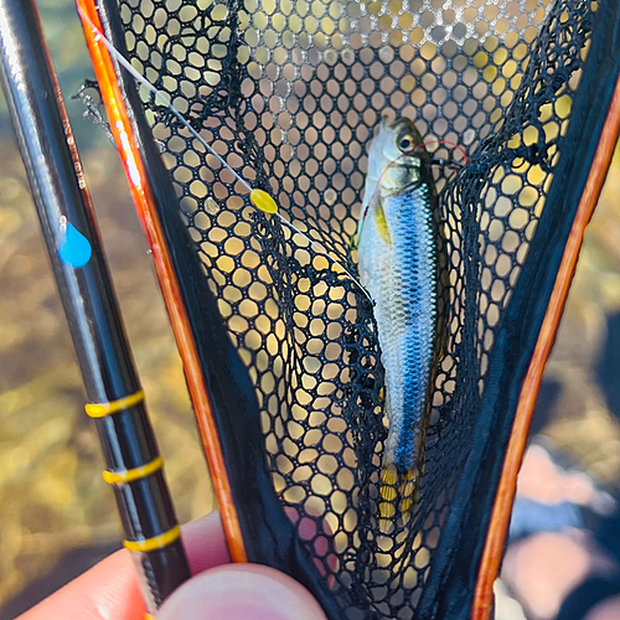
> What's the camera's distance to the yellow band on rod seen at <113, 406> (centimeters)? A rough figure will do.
16
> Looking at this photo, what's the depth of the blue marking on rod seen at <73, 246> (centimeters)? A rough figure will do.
15
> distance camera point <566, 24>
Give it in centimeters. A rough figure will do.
18
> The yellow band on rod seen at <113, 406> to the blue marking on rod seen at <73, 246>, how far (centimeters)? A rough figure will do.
3
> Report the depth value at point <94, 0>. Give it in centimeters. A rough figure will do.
16
